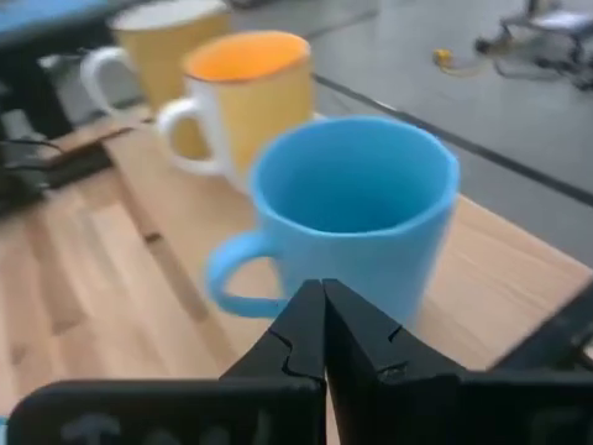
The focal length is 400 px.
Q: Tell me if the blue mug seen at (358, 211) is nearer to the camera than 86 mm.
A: Nope
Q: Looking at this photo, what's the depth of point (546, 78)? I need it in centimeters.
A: Roughly 251 cm
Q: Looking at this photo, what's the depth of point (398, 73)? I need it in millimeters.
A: Roughly 2781 mm
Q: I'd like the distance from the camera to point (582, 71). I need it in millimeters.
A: Roughly 2519 mm
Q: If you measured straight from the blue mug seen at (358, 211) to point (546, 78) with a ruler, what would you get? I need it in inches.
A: Roughly 113 in
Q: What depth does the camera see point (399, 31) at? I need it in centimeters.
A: Roughly 333 cm
